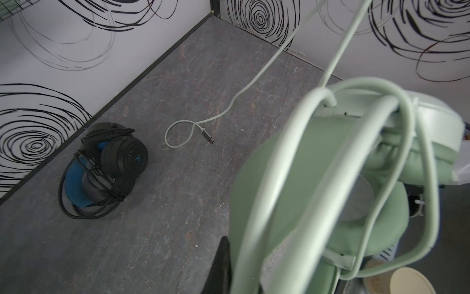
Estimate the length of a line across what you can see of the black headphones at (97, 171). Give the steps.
Actual span ≈ 16.1 cm
Edge pixels: (73, 158), (131, 189)
Apparent span = √((131 - 73)² + (189 - 158)²) = 66 px
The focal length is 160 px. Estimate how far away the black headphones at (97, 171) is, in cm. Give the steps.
Distance = focal length · actual span / apparent span = 160 · 16.1 / 66 = 39.0 cm
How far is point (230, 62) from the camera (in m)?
0.581
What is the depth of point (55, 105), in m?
0.447
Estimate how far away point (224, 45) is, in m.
0.609
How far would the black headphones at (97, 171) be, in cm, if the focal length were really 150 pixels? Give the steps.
Distance = focal length · actual span / apparent span = 150 · 16.1 / 66 = 36.6 cm
